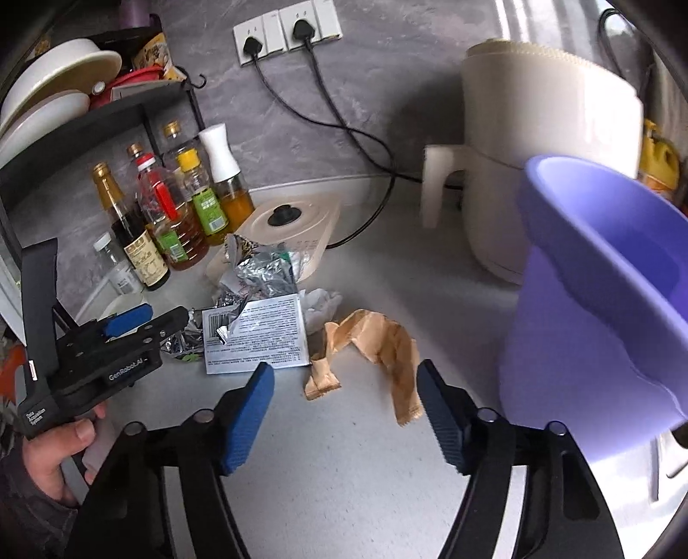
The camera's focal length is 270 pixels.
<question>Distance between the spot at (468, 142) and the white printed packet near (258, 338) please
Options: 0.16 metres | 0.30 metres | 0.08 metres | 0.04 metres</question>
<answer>0.30 metres</answer>
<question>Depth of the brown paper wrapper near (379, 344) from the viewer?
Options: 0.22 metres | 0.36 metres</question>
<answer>0.22 metres</answer>
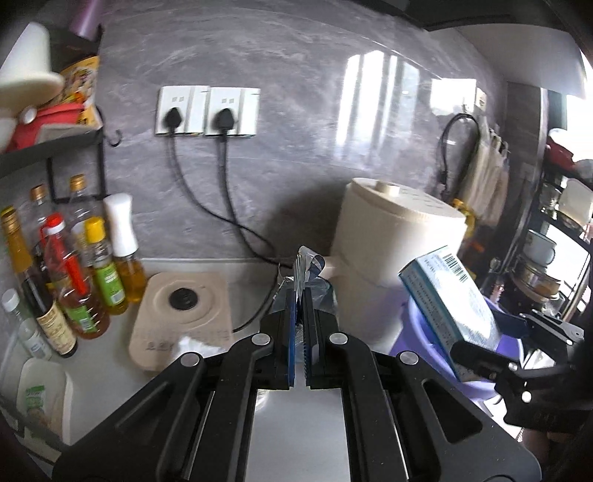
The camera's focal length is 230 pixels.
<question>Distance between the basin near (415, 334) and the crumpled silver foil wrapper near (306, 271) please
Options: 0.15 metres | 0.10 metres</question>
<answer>0.15 metres</answer>
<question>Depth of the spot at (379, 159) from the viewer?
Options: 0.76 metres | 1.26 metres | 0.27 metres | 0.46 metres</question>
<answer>0.46 metres</answer>
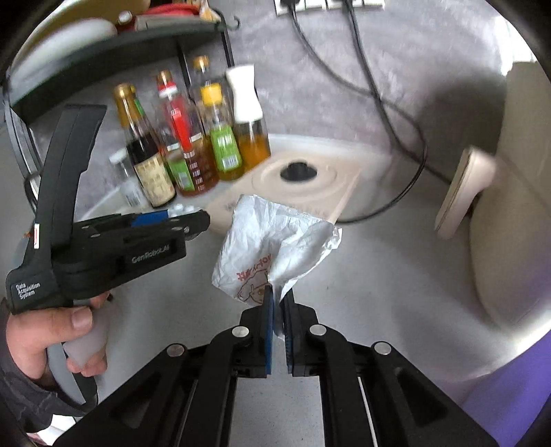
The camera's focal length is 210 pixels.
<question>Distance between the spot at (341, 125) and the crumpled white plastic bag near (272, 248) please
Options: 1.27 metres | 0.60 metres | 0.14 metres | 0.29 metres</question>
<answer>0.29 metres</answer>
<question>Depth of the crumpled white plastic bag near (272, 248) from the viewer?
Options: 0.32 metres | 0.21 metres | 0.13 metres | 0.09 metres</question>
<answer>0.13 metres</answer>
